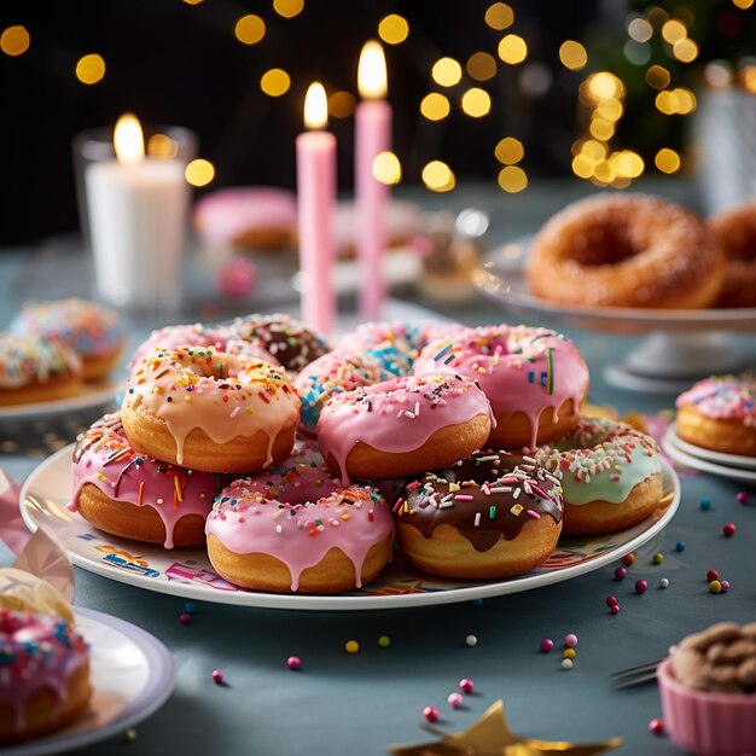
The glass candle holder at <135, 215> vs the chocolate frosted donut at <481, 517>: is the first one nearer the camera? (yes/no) No.
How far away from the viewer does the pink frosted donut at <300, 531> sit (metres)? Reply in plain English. Relative to the camera, the pink frosted donut at <300, 531> sits at a depth of 0.835 m.
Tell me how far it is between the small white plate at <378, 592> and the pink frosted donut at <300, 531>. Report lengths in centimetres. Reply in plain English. The distance separating the small white plate at <378, 592> and the pink frosted donut at <300, 531> is roughly 4.3 cm.
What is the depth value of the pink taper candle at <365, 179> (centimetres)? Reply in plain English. The camera is separated from the pink taper candle at <365, 179> by 125.2 cm.
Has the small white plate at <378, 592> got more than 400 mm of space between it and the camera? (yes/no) Yes.
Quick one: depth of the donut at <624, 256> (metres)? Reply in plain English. Seen from the camera, the donut at <624, 256> lies at a depth of 1.272 m.
